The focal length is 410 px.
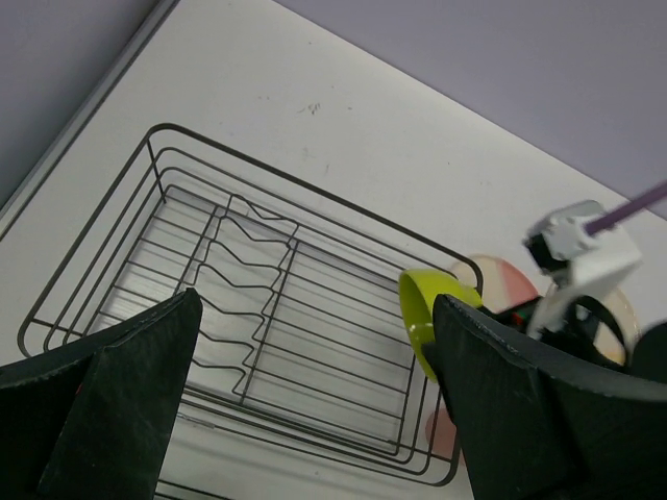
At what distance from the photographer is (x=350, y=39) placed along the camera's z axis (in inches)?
27.73

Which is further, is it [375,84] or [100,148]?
[375,84]

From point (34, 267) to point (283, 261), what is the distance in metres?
0.272

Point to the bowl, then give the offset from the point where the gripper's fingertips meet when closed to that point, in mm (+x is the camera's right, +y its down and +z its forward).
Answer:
[422, 313], offset (87, 36, 214)

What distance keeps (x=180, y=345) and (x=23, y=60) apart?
437 mm

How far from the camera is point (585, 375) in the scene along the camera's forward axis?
0.076 meters

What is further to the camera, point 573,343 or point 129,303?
point 129,303

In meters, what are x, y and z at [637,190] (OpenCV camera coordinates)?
(0.621, -0.127, 0.820)

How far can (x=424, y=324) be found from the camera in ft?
1.178

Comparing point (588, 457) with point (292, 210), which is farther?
point (292, 210)

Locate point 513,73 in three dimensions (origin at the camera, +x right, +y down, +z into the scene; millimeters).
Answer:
(303, -300, 677)

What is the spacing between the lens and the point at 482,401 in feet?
0.336

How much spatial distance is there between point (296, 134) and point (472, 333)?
538mm

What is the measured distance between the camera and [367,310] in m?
0.544

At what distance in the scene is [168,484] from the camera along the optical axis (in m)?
0.401

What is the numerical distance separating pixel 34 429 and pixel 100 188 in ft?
1.567

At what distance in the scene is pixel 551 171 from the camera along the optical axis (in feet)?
2.566

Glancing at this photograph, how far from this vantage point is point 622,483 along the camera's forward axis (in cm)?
5.7
